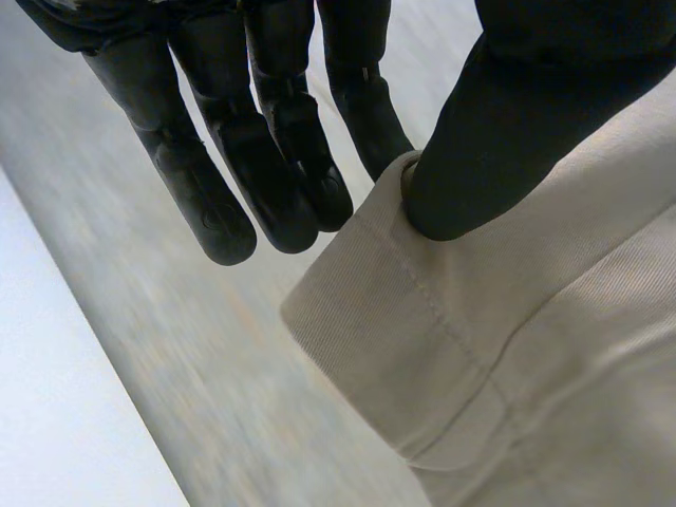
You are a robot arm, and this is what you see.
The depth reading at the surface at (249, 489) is 61 centimetres.
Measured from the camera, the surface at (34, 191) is 77 centimetres away.
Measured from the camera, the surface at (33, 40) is 84 centimetres away.
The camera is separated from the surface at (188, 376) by 66 centimetres.
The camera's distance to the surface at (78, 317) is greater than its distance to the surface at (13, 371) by 14 centimetres.
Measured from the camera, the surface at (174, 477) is 63 centimetres away.
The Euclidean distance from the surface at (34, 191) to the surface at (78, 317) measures 27 centimetres.
